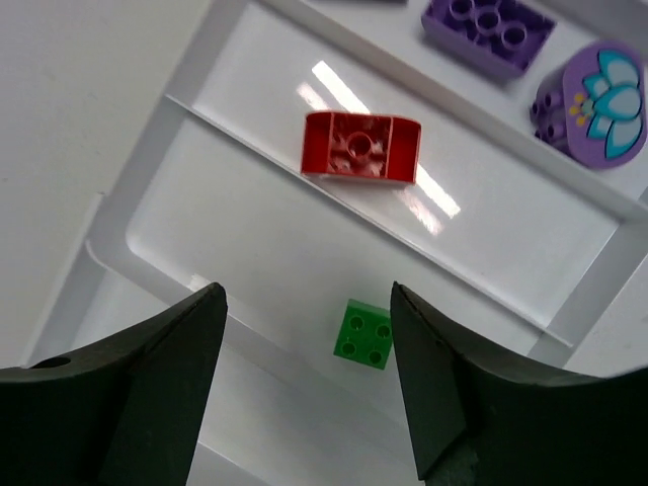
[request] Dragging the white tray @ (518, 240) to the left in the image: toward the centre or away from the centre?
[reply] toward the centre
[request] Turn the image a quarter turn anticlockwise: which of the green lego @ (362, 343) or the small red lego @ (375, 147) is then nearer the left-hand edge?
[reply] the small red lego
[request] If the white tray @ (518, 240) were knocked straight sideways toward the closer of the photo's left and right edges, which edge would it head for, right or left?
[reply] right
